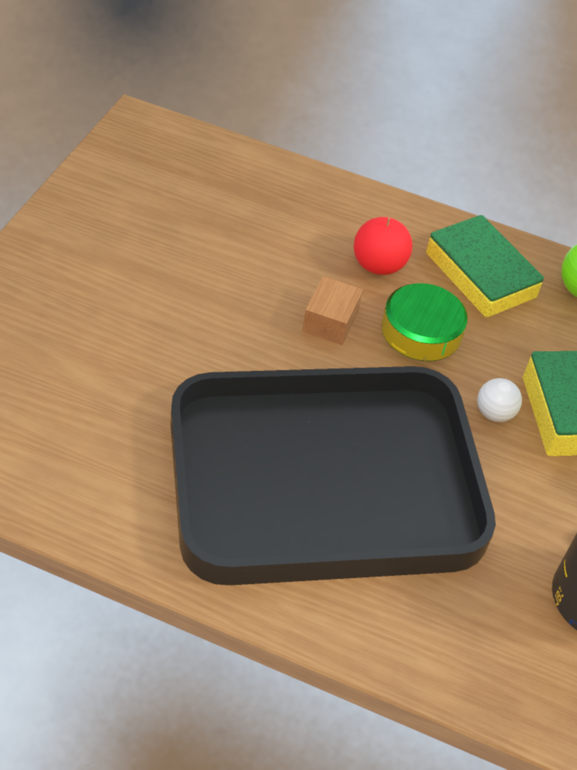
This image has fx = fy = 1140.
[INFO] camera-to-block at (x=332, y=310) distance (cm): 115.5
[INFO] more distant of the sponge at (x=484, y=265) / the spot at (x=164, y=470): sponge at (x=484, y=265)
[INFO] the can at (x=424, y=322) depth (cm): 115.3
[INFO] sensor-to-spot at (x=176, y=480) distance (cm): 101.6
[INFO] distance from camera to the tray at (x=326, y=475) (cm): 105.7
